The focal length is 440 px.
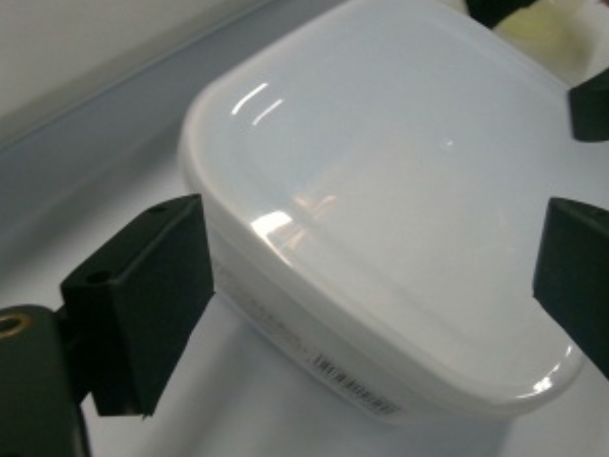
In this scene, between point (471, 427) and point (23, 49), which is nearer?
point (471, 427)

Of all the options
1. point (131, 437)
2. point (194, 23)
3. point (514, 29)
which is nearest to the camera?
point (131, 437)

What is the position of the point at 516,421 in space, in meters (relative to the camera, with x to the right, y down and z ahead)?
(0.076, 0.069, 0.151)

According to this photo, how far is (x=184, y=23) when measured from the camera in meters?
0.198

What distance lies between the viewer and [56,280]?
0.148 m

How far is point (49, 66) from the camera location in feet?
0.562

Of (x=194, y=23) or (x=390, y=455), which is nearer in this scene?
(x=390, y=455)

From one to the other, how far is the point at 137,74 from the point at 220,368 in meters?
0.128

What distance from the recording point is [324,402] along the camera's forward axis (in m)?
0.143

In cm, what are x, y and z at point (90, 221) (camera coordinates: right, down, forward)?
(-7.4, -0.2, 16.0)

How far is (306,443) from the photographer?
0.136m

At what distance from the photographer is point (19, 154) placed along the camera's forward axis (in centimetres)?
16.8

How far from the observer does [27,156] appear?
0.553 feet

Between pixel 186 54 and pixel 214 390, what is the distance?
15.0 cm

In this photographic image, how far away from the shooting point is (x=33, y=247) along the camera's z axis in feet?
0.499

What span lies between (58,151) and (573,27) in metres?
0.335

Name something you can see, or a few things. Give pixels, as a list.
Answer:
- container [402,192]
- printed label [353,380]

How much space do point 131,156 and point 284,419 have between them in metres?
0.113
